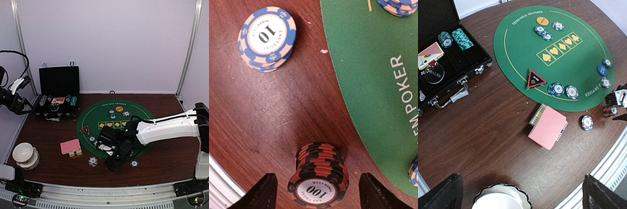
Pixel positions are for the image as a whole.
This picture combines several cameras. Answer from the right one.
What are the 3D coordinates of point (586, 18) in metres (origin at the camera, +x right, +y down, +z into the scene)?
(0.317, -0.427, 0.591)

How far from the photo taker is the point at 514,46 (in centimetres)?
45.7

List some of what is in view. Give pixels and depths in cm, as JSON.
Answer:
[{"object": "white bowl", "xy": [501, 200], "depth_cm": 25.7}, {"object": "pink-backed card deck", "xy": [547, 127], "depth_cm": 36.2}, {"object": "open black case", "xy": [425, 57], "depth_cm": 36.7}]

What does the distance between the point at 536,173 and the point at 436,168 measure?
26.8cm

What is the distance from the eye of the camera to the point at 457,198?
8.1 centimetres

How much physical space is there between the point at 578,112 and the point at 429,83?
0.451 m

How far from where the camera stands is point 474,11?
48.5 cm

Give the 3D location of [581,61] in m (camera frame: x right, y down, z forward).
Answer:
(0.212, -0.156, 0.488)

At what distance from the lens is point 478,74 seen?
40.6cm

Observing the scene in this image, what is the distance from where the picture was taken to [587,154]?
1.297ft

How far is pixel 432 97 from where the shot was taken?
1.076ft

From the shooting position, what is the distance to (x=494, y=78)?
1.361 feet

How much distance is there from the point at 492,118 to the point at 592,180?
0.327 m

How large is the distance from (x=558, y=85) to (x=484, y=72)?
222 mm

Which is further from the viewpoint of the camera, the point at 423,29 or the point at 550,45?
the point at 550,45

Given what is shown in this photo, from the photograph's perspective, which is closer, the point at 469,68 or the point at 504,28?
the point at 469,68

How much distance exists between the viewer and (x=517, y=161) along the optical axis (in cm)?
36.0

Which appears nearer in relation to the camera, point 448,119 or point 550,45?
point 448,119
